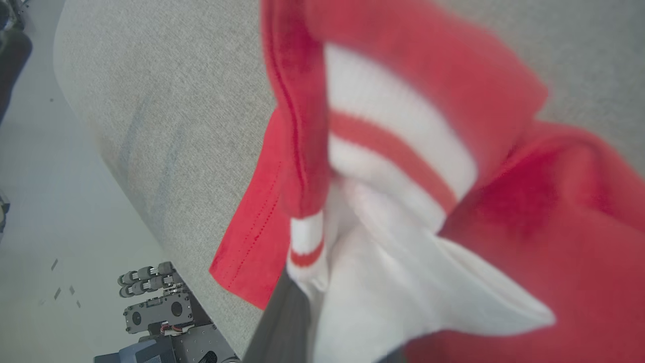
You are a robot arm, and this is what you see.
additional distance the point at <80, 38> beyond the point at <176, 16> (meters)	0.068
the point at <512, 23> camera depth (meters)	0.091
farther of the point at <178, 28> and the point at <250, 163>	point at <178, 28>
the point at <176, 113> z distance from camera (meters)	0.162
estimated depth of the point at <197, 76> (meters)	0.155
